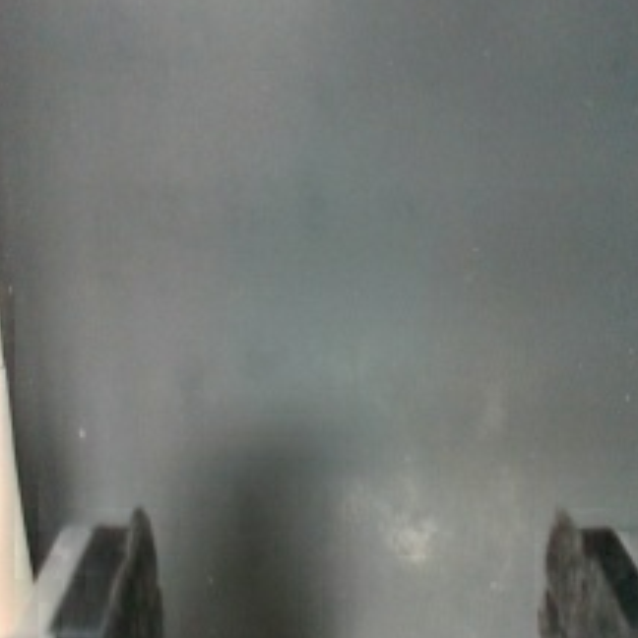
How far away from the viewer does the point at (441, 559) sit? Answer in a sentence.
Relative to the camera, the point at (441, 559) sits at a depth of 17 cm.
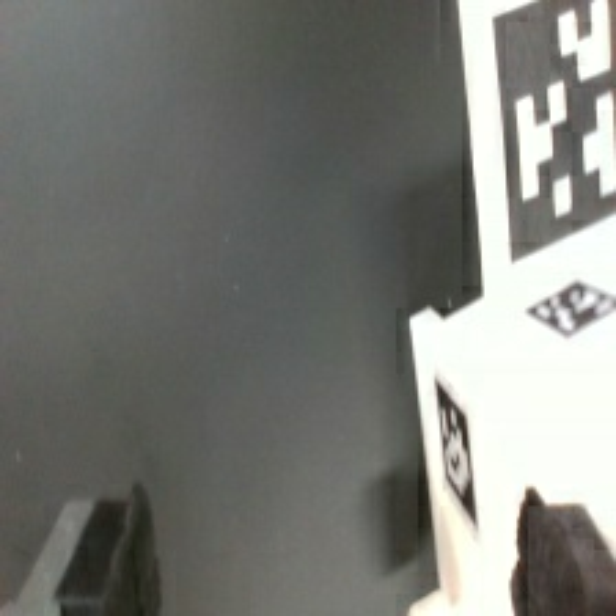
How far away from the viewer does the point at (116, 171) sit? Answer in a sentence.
Relative to the camera, the point at (116, 171) sits at a depth of 13 cm.
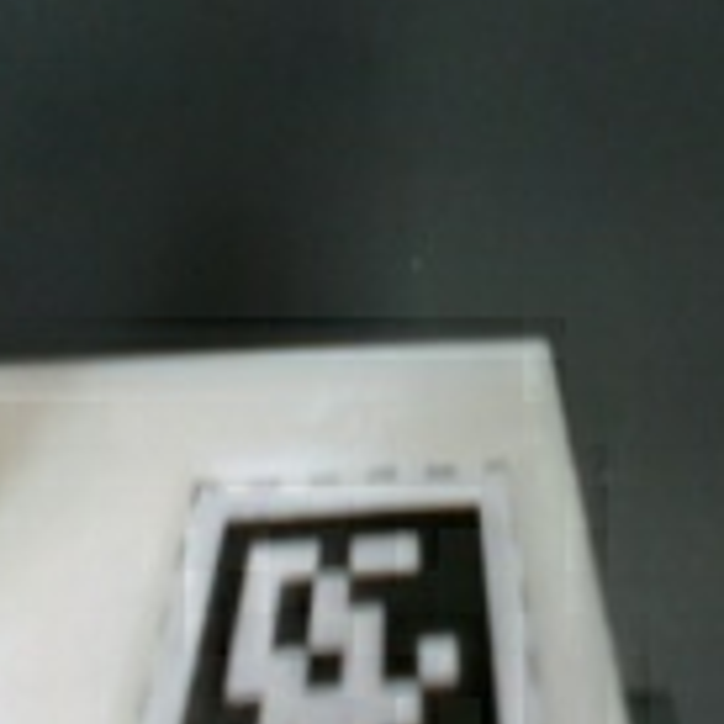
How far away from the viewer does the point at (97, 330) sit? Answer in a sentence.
Relative to the camera, the point at (97, 330) sits at a depth of 13 cm.
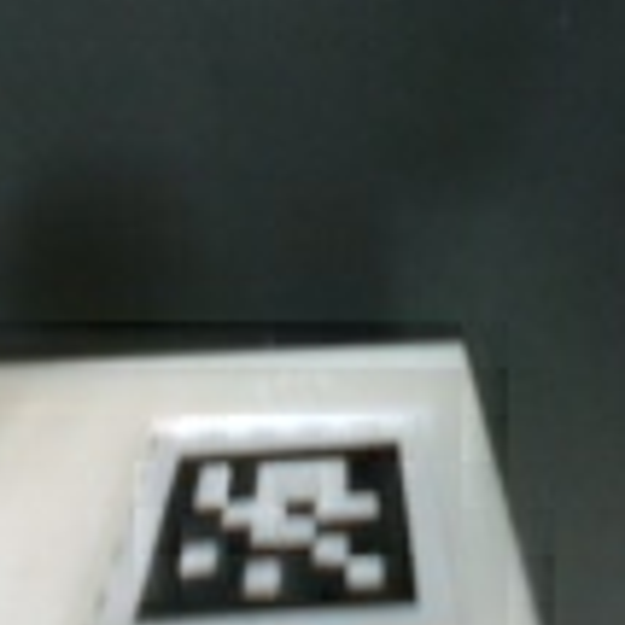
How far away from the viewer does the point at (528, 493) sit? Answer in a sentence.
Relative to the camera, the point at (528, 493) sits at a depth of 12 cm.
